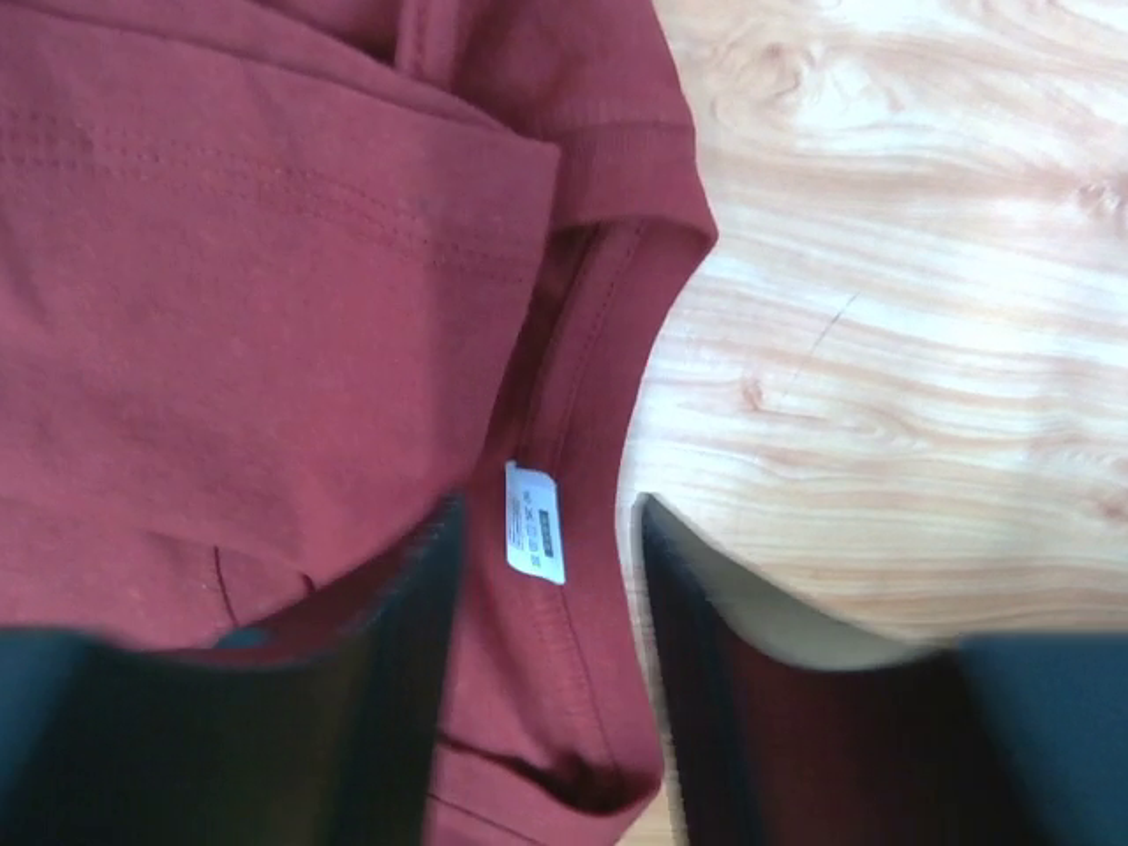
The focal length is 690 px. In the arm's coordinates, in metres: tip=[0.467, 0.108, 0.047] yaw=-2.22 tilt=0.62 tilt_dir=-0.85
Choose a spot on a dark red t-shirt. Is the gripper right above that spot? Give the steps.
Dark red t-shirt: pixel (342, 256)
Where the gripper would land: (547, 502)
Offset right in the image: about -0.040 m
Offset up in the image: about 0.055 m
Image right, in the arm's axes = (cos(yaw), sin(yaw)) = (cos(-2.22), sin(-2.22)) = (-0.605, -0.797)
Image up, in the arm's axes = (-sin(yaw), cos(yaw)) = (0.797, -0.605)
Move = offset right * image right + offset up * image up = -0.040 * (-0.605, -0.797) + 0.055 * (0.797, -0.605) = (0.068, -0.001) m
Target = tip + move = (0.467, 0.108) + (0.068, -0.001) = (0.535, 0.107) m
Distance to move = sqrt(0.068^2 + (-0.001)^2) = 0.068 m
Lined up (within 0.02 m)? 0.068 >= 0.02, so no
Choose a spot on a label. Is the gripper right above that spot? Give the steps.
Label: pixel (534, 554)
Where the gripper would land: (547, 502)
Offset right in the image: about -0.002 m
Offset up in the image: about -0.015 m
Image right, in the arm's axes = (cos(yaw), sin(yaw)) = (cos(-2.22), sin(-2.22)) = (-0.605, -0.797)
Image up, in the arm's axes = (-sin(yaw), cos(yaw)) = (0.797, -0.605)
Move = offset right * image right + offset up * image up = -0.002 * (-0.605, -0.797) + (-0.015) * (0.797, -0.605) = (-0.011, 0.011) m
Target = tip + move = (0.467, 0.108) + (-0.011, 0.011) = (0.456, 0.119) m
Distance to move = sqrt((-0.011)^2 + 0.011^2) = 0.016 m
Lined up (within 0.02 m)? 0.016 < 0.02, so yes
